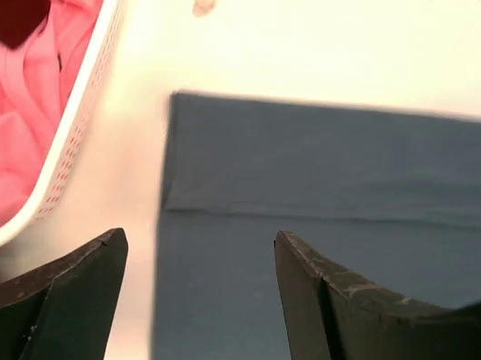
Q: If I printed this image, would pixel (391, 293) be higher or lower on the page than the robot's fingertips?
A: In the image, pixel (391, 293) appears lower than the robot's fingertips.
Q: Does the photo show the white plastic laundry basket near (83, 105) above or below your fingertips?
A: In the photo, the white plastic laundry basket near (83, 105) is above the fingertips.
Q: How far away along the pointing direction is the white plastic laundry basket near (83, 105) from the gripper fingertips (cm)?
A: That'd be 17cm.
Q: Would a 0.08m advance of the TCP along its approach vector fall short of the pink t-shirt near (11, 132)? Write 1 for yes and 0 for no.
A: 1
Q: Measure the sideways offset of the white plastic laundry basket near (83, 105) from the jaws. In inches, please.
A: It comes to 4in left.
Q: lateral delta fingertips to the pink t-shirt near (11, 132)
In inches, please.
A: For the pink t-shirt near (11, 132): 7in left.
